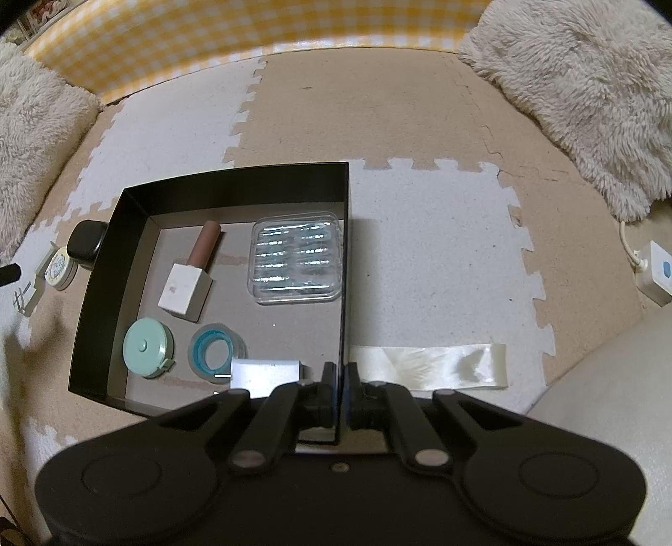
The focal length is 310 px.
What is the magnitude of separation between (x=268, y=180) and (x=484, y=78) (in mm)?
372

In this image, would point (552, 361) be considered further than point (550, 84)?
No

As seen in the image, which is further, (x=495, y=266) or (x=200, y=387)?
(x=495, y=266)

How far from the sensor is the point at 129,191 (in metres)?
0.219

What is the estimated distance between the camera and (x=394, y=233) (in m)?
0.259

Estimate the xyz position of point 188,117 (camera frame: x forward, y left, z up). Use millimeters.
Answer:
(351, 219, 245)

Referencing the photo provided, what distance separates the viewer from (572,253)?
243 mm

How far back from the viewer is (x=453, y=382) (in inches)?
8.22

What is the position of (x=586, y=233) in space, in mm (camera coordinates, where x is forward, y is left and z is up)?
(250, -255, 60)

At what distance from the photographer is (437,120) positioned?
313mm

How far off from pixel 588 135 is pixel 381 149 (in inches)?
9.85

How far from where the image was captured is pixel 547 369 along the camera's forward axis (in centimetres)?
20.7

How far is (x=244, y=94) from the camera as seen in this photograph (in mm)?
357

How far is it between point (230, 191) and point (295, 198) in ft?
0.177

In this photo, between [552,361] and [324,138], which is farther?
[324,138]

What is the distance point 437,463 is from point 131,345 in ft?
0.847

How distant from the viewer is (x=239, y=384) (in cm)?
19.2

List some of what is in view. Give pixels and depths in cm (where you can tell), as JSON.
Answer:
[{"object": "brown-and-white tube", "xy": [189, 273], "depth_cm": 22.9}, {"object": "shiny cream ribbon strip", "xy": [428, 370], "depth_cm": 21.5}, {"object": "black box", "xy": [235, 180], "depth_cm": 22.1}, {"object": "small white box", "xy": [264, 373], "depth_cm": 19.4}, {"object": "clear plastic case", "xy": [296, 258]}, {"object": "white power strip", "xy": [655, 273]}]
